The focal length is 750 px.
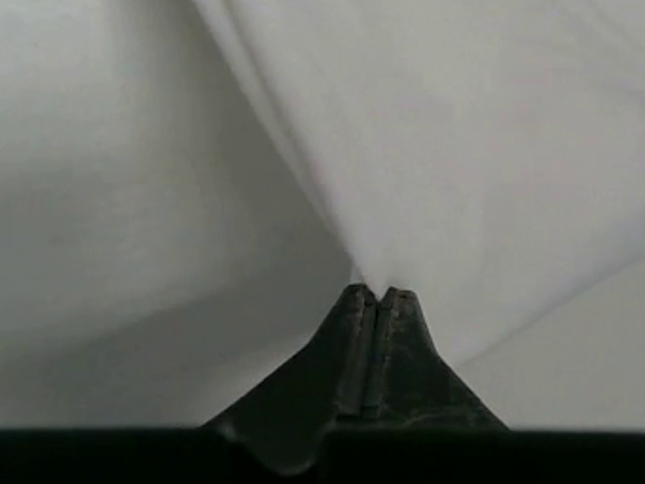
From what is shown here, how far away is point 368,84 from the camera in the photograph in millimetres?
211

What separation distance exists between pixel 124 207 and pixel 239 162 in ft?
0.11

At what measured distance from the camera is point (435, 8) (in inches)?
8.56

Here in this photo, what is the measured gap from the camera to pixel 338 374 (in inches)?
3.86

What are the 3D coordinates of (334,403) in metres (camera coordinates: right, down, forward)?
(0.002, 0.019, 0.089)

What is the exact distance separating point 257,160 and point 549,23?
0.344ft

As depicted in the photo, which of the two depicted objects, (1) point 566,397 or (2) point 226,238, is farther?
(1) point 566,397

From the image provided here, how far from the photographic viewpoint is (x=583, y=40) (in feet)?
0.78

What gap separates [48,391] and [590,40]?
0.19 meters

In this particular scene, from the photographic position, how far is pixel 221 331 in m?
0.22

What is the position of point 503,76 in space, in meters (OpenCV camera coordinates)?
(0.057, -0.052, 0.230)

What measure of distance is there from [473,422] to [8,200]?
5.68 inches

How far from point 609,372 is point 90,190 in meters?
0.21

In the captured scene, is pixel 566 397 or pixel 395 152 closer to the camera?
pixel 395 152

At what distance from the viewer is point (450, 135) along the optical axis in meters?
0.22

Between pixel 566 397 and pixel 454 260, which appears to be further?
pixel 566 397

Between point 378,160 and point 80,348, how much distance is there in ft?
0.31

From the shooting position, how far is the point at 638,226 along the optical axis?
238 millimetres

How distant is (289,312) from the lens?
226mm

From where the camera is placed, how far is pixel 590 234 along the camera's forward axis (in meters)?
0.23

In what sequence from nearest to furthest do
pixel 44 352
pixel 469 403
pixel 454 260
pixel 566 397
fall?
pixel 469 403 → pixel 44 352 → pixel 454 260 → pixel 566 397

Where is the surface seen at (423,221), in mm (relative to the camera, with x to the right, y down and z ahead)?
(30, -6, 219)

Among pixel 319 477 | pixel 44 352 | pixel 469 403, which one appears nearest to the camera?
pixel 319 477
